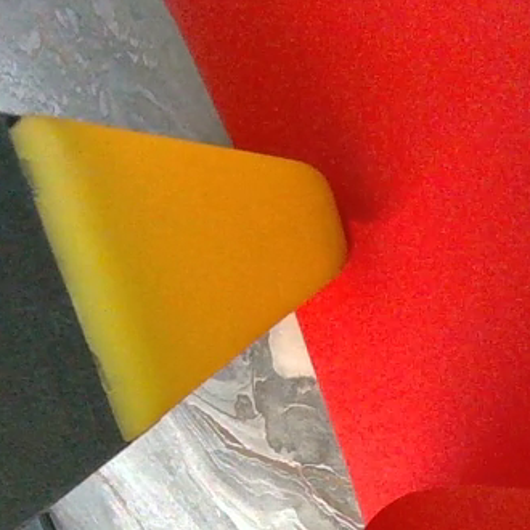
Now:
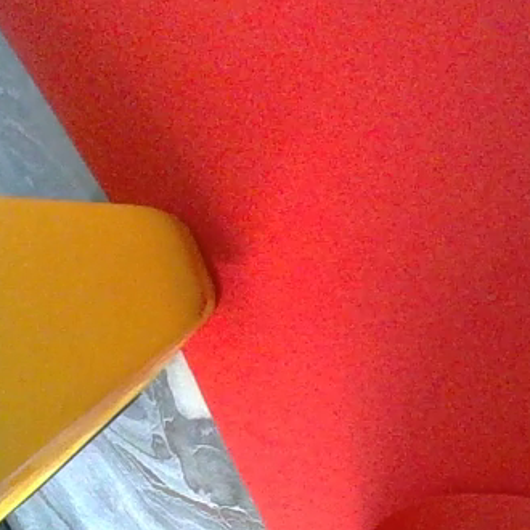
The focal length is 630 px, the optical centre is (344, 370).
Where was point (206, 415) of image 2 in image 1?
[307, 373]
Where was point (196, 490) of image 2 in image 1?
[278, 449]
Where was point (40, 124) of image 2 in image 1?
[175, 92]
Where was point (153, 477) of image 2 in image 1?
[229, 438]
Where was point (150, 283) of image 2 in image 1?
[306, 236]
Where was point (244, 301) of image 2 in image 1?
[376, 262]
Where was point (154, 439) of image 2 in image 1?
[239, 399]
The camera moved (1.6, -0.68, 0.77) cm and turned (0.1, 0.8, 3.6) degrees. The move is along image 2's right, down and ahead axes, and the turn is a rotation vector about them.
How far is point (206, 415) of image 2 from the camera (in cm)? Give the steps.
In image 1: (307, 373)
Lens distortion: small
Corrected for the turn = (307, 373) rotated by (-0.1, -0.8, -3.6) degrees = (298, 377)
Shift in x = 298 - 206 = 92 px
Pixels from centre = 298 - 344 = -46 px
Depth = (focal length * move right - pixels from centre * move ahead) / shift = (630 * 1.6 - (-46) * 0.77) / 92 = (1008 - (-35.42)) / 92 = 1043.42 / 92 = 11.3 cm
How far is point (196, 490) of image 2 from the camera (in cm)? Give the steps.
In image 1: (278, 449)
Lens distortion: small
Corrected for the turn = (278, 449) rotated by (-0.1, -0.8, -3.6) degrees = (274, 455)
Shift in x = 274 - 196 = 78 px
Pixels from centre = 274 - 344 = -70 px
Depth = (focal length * move right - pixels from centre * move ahead) / shift = (630 * 1.6 - (-70) * 0.77) / 78 = (1008 - (-53.9)) / 78 = 1061.9 / 78 = 13.6 cm
